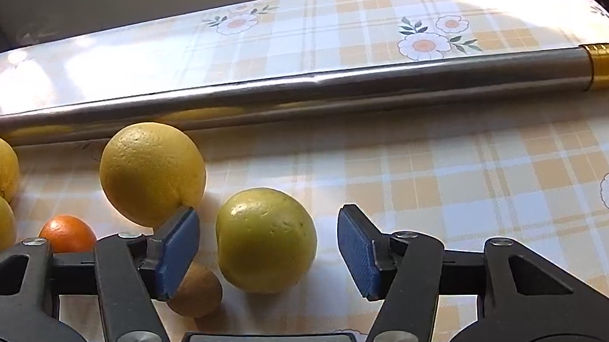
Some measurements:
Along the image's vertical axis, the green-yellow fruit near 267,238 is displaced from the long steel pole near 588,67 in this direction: down.
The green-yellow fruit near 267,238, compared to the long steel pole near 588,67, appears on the left side in the image.
